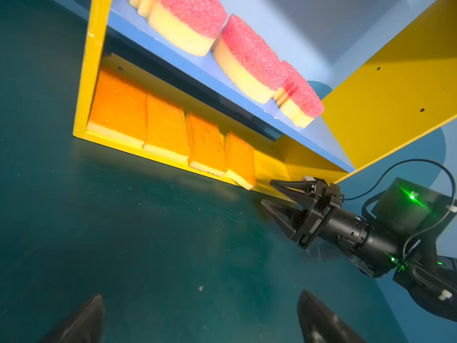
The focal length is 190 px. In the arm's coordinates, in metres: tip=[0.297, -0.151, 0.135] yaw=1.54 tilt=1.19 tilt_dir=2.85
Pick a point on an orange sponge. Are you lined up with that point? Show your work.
Orange sponge: at (207, 159)
Where the gripper would land if lowered straight down: (124, 321)
Offset right in the picture: about 0.077 m
Offset up in the picture: about 0.204 m
Picture right, in the arm's axes = (cos(yaw), sin(yaw)) = (cos(1.54), sin(1.54)) = (0.031, 1.000)
Picture up, in the arm's axes = (-sin(yaw), cos(yaw)) = (-1.000, 0.031)
Move = offset right * picture right + offset up * picture up = 0.077 * (0.031, 1.000) + 0.204 * (-1.000, 0.031) = (-0.202, 0.083) m
Target = tip + move = (0.297, -0.151) + (-0.202, 0.083) = (0.095, -0.068) m
Distance to move = sqrt((-0.202)^2 + 0.083^2) = 0.218 m
Lined up (within 0.02 m)? 0.218 >= 0.02, so no
